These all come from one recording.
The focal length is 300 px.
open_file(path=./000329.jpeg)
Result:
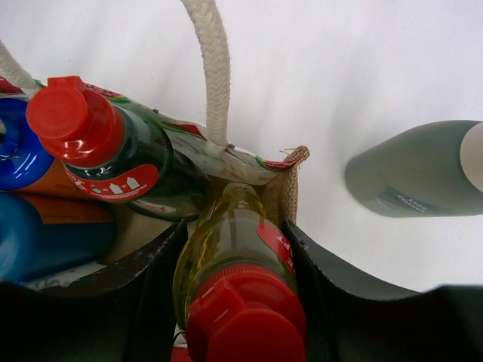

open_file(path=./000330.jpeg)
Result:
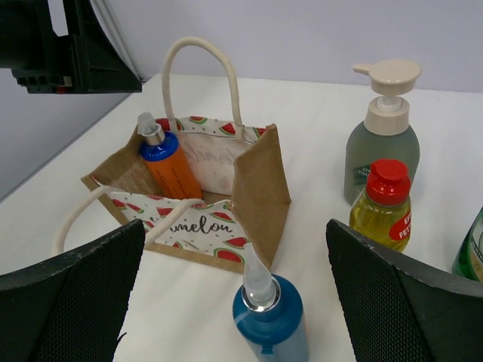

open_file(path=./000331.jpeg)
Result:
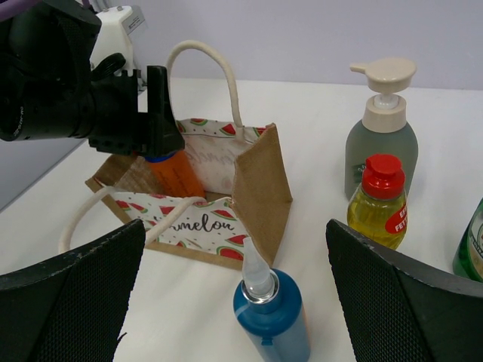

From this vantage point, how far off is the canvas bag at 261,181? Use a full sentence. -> Measured from the camera, the canvas bag at 261,181 is 383 mm away.
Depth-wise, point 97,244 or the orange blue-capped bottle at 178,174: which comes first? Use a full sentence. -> Out of point 97,244 and the orange blue-capped bottle at 178,174, closest to the camera is point 97,244.
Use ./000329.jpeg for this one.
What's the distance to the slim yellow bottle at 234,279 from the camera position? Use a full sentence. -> The z-distance from the camera to the slim yellow bottle at 234,279 is 78 mm.
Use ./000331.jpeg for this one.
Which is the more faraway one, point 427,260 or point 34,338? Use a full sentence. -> Given point 427,260 and point 34,338, the farther one from the lens is point 427,260.
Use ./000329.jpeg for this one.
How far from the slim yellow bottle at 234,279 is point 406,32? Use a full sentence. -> The slim yellow bottle at 234,279 lies at a distance from point 406,32 of about 385 mm.
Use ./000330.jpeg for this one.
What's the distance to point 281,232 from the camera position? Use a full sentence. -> The camera is separated from point 281,232 by 426 mm.
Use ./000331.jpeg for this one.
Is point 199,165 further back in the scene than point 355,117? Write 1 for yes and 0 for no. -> 0
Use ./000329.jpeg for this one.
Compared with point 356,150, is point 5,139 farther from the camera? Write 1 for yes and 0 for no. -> 0
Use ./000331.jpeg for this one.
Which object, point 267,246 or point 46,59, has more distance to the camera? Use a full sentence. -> Checking point 267,246 against point 46,59, the farther from the camera turns out to be point 267,246.
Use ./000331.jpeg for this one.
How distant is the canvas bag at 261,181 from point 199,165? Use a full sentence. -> A straight line from point 199,165 to the canvas bag at 261,181 would be 145 mm long.
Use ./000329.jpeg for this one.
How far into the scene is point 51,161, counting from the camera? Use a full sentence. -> Seen from the camera, point 51,161 lies at a depth of 172 mm.
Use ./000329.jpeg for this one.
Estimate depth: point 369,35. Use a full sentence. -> The distance from the camera to point 369,35 is 339 mm.
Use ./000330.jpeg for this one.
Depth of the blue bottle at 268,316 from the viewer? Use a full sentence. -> The blue bottle at 268,316 appears at a camera distance of 211 mm.
